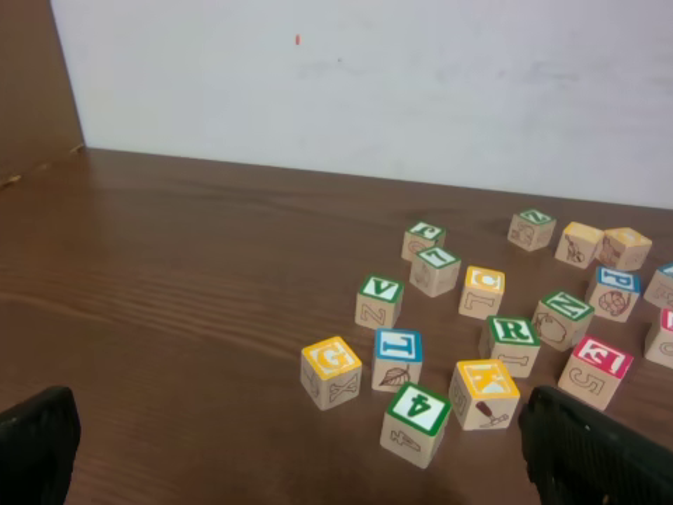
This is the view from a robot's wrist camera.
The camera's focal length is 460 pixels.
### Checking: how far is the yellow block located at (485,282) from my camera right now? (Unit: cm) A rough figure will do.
Approximately 37 cm.

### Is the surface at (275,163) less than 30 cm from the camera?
No.

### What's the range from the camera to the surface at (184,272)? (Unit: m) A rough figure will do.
Approximately 0.41 m.

